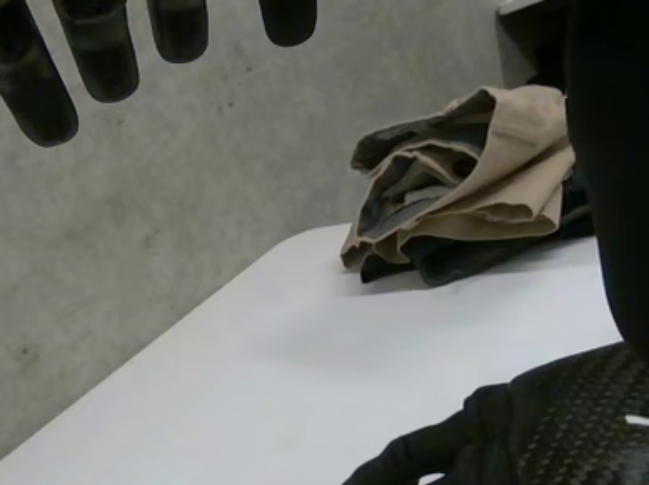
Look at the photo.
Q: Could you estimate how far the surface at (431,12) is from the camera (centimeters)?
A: 142.6 cm
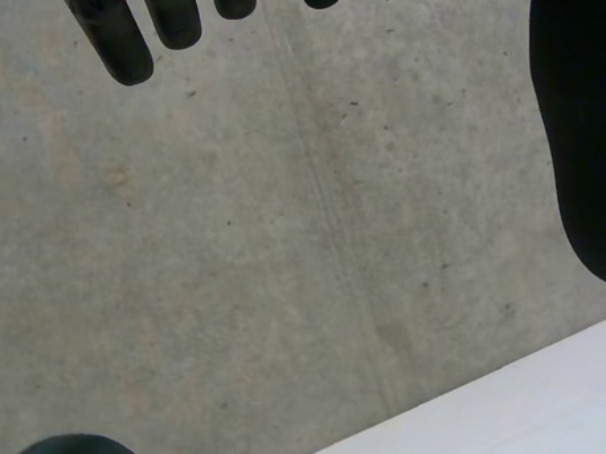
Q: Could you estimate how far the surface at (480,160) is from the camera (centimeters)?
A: 75.7 cm
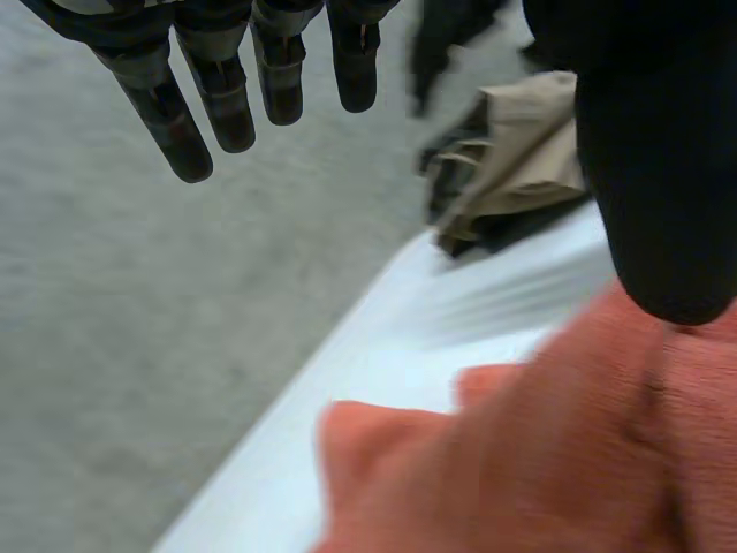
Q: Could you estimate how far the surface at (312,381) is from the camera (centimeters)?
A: 62.8 cm
